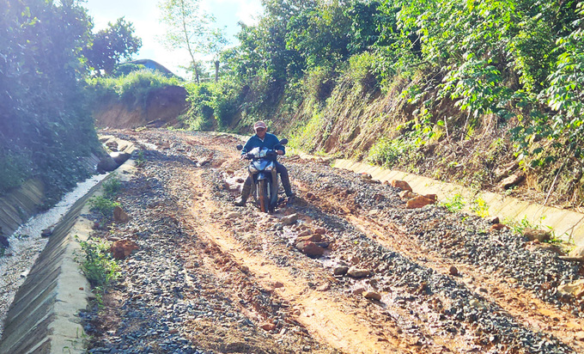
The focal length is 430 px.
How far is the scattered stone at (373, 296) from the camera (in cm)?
491.0
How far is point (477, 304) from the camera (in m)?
4.467
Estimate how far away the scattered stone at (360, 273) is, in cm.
550.8
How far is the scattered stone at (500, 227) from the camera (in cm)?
631.6
